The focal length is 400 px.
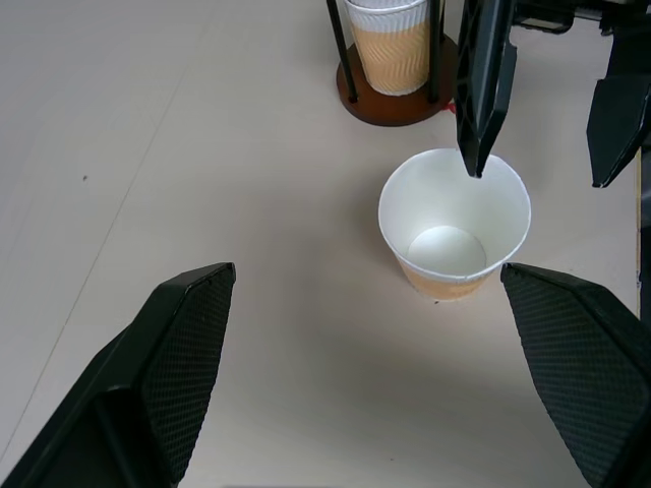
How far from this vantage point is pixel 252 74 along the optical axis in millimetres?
375

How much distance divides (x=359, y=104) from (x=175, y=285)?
282 mm

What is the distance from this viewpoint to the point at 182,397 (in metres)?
0.07

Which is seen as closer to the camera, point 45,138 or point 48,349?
point 48,349

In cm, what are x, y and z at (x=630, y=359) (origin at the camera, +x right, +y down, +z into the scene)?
(4.7, 1.7, 6.2)

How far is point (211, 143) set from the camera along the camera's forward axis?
35.7 centimetres

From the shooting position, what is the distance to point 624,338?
6.4 cm

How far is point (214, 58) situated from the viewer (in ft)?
1.30

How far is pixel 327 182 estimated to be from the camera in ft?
1.04

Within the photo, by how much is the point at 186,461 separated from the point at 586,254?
270 mm

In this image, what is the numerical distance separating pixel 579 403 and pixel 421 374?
0.616ft

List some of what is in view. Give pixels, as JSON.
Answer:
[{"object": "wire cup holder", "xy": [393, 107]}]

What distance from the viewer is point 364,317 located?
0.27 meters

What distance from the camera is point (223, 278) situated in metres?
0.10

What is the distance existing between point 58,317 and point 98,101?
0.742 ft

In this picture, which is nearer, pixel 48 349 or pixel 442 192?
pixel 442 192

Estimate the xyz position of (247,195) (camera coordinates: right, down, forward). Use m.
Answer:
(-0.064, -0.042, 0.329)

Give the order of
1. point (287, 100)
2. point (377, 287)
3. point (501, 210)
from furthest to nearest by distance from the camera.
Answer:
point (287, 100) → point (377, 287) → point (501, 210)
